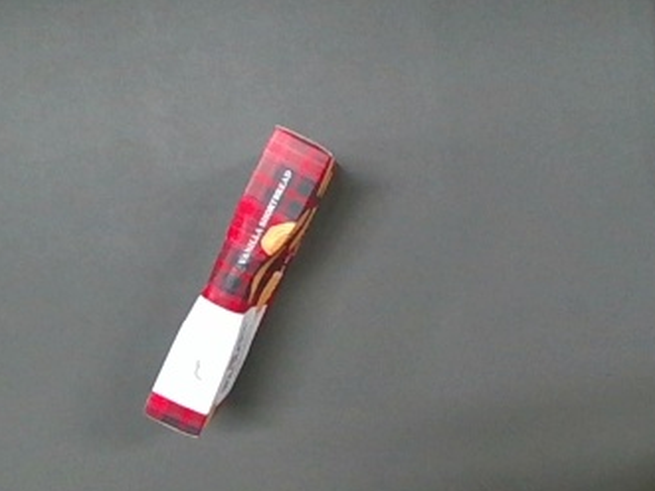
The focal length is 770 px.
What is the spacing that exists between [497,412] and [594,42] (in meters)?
0.292

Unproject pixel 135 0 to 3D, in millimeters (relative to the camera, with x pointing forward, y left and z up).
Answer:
(595, 143, 181)

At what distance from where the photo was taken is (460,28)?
590 millimetres

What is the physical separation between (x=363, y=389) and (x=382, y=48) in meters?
0.261

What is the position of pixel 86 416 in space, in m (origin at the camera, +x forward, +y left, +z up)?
(0.608, 0.193, -0.138)

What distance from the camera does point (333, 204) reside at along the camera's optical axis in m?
0.597

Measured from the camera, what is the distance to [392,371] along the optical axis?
60.1cm

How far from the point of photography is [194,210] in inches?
23.61

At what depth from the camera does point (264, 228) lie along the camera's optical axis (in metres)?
0.505

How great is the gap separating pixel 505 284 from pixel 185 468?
0.968 ft

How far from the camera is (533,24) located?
1.932 ft

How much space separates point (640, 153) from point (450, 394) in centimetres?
23.6

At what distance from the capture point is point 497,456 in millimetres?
601

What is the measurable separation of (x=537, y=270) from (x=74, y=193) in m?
0.363

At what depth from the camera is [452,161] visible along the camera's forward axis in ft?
1.949

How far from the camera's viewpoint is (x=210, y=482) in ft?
1.994

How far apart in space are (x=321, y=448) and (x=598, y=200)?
11.44 inches

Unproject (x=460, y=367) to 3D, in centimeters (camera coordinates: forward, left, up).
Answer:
(60.0, -10.5, -9.7)
